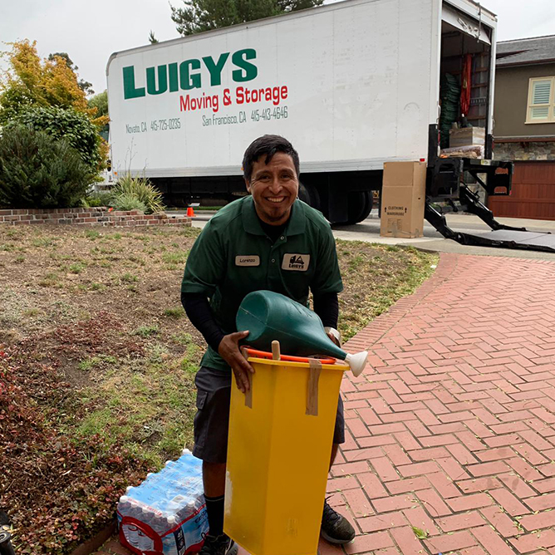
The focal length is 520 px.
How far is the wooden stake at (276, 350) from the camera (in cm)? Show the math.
Edges: (274, 340), (276, 360)
Actual span ≈ 6.3 cm
Span in pixels = √((276 - 274)² + (360 - 340)²) = 20 px
Distance from the camera = focal length × actual span / span in pixels = 520 × 6.3 / 20 = 163.8 cm
